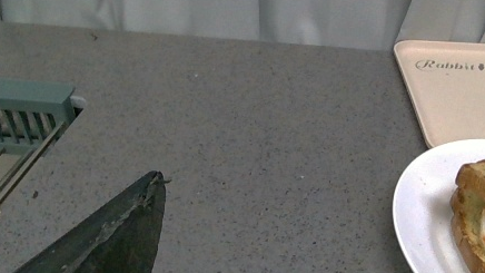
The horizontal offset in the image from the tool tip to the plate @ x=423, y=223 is 0.087 meters to the right.
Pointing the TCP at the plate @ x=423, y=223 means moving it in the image down.
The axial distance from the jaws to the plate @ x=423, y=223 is 0.186 meters.
